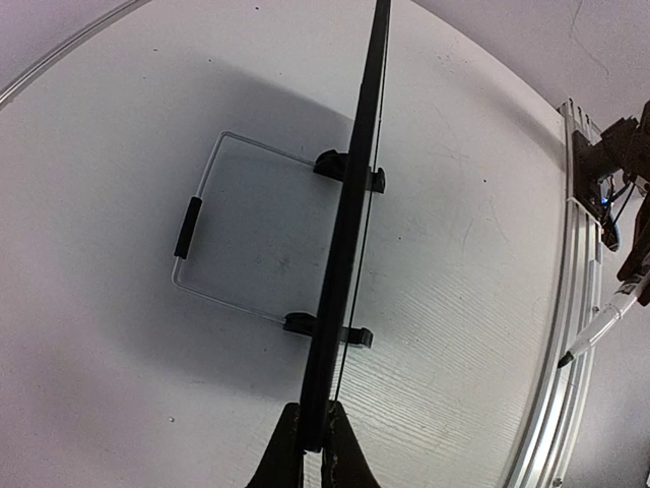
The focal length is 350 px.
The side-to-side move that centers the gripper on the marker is 0.112 m right.
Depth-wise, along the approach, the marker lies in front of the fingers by 0.014 m.
